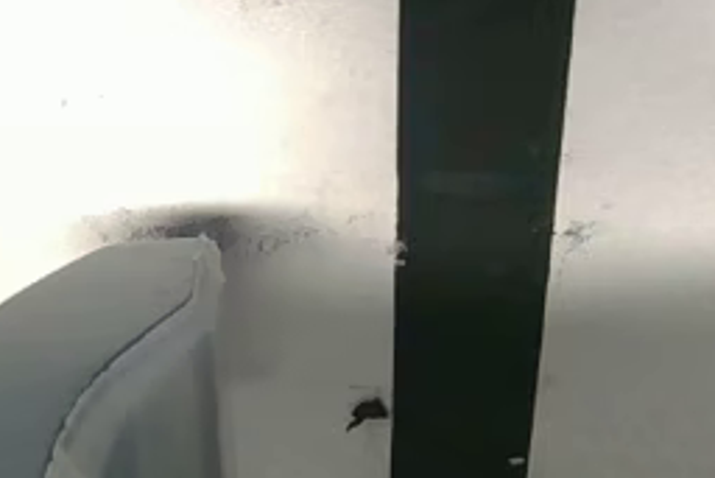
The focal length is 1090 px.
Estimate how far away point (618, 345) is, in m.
0.15
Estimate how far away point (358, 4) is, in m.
0.13
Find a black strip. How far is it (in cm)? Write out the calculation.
Location: (492, 213)
Edges: (396, 206), (555, 221)
Size in pixels = √((555 − 396)² + (221 − 206)²) = 160 px
Actual size ≈ 2.0 cm
Depth = focal length × actual size ÷ size in pixels = 1090 × 2.0 ÷ 160 = 13.6 cm
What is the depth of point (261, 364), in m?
0.16
